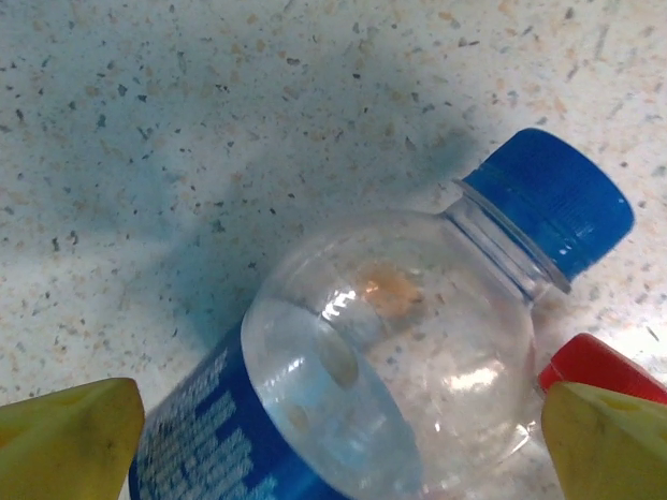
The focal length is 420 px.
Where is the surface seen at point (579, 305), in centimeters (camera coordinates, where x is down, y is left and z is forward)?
(1.7, -7.4, 12.4)

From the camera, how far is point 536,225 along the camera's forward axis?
8.4 cm

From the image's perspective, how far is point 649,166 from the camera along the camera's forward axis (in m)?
0.113

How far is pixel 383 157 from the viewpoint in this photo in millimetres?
116

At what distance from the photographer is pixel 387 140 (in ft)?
0.375

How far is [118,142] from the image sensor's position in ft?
0.387

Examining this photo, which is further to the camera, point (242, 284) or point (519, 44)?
point (242, 284)

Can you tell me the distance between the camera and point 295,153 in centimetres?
11.7

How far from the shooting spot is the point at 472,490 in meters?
0.145

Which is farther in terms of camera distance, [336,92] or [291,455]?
[336,92]

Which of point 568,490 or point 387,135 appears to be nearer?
point 568,490

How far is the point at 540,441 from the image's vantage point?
0.138 m

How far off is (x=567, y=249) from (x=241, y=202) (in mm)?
84

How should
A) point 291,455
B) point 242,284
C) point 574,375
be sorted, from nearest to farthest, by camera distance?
point 291,455
point 574,375
point 242,284

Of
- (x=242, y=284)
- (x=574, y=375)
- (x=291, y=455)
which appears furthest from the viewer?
(x=242, y=284)

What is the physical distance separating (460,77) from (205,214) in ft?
0.262

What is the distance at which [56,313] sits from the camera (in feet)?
0.441

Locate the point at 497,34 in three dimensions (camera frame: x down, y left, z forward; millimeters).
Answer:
(-55, -42, 106)

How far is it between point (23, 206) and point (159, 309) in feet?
0.166

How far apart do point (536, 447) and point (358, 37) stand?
0.460 feet

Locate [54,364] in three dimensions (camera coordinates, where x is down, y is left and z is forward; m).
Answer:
(0.038, 0.094, 0.140)

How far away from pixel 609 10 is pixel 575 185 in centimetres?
5.6

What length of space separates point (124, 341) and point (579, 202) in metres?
0.135
